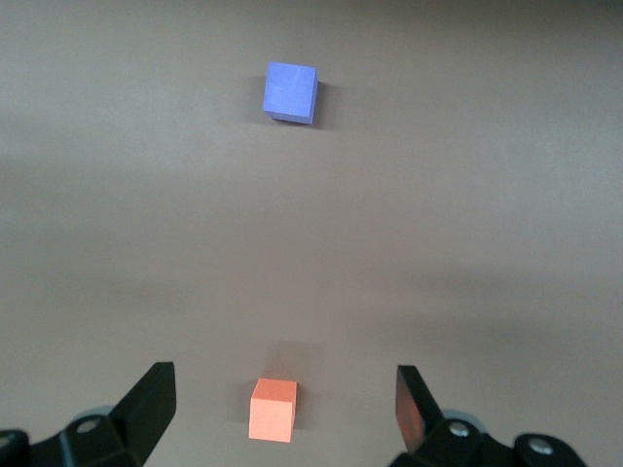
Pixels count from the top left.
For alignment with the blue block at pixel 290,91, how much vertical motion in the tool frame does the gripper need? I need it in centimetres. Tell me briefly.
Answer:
Shift 20.2 centimeters up to line up.
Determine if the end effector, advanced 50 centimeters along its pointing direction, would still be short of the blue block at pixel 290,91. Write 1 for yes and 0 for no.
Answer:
0
